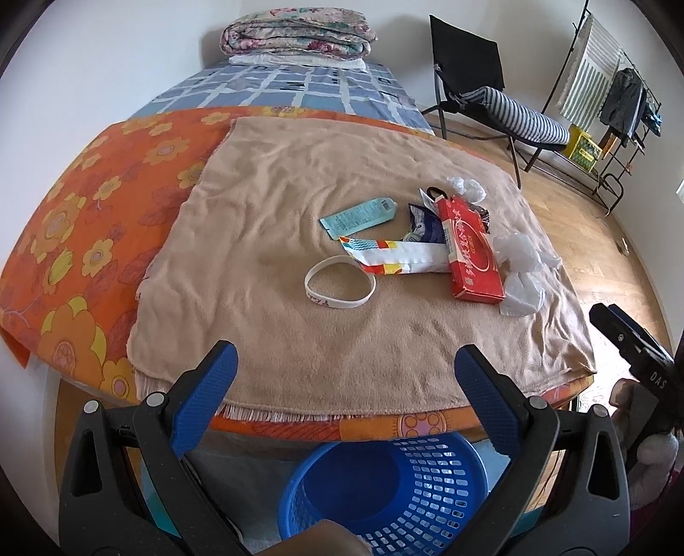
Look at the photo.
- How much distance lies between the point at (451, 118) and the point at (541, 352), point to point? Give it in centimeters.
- about 188.0 centimeters
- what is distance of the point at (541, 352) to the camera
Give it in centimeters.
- about 27.3 centimeters
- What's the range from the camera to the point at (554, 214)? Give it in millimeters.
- about 1168 millimeters
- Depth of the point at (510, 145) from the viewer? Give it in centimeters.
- about 117.9 centimeters
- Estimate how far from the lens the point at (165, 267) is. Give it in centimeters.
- about 24.7 centimeters
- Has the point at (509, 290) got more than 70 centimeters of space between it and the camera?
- no
